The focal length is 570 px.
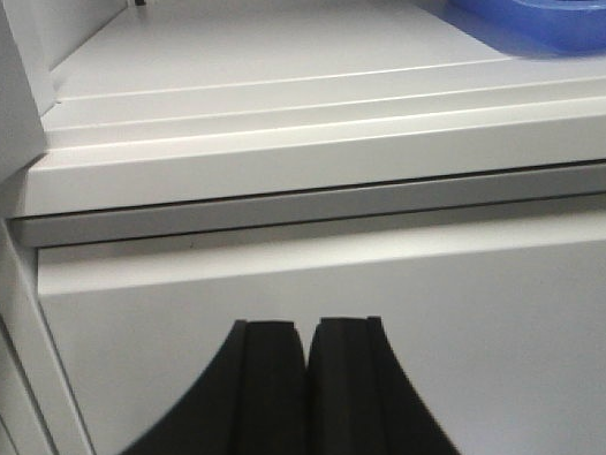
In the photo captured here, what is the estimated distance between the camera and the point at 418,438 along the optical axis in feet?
0.26

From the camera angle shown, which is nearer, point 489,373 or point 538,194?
point 538,194

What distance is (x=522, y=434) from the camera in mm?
358

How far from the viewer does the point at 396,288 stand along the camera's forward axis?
29.6cm

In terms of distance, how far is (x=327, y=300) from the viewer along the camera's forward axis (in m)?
0.30

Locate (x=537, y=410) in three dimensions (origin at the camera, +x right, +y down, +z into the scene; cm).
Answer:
(14.1, 11.0, 34.7)

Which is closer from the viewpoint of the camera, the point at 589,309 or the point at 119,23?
the point at 589,309

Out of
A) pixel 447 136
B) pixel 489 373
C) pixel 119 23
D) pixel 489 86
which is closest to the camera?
pixel 447 136

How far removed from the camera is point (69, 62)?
425mm

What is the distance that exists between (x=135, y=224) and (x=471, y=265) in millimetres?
170

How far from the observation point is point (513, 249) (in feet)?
0.95

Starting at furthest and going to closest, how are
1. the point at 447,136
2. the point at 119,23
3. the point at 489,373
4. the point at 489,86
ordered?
the point at 119,23, the point at 489,373, the point at 489,86, the point at 447,136

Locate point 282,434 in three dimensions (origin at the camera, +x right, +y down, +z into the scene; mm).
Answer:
(-3, 30, 83)

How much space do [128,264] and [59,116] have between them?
88 mm

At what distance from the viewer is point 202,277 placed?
11.34 inches

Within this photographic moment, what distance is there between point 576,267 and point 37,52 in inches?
11.95

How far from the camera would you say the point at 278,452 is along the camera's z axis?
8.0 centimetres

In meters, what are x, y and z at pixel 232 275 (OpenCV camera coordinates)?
(-0.036, 0.024, 0.288)

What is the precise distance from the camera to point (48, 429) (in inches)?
13.47

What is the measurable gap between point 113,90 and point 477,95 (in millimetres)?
211

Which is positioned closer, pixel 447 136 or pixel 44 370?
pixel 447 136

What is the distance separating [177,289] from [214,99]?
104mm

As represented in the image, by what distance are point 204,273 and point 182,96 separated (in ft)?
0.34
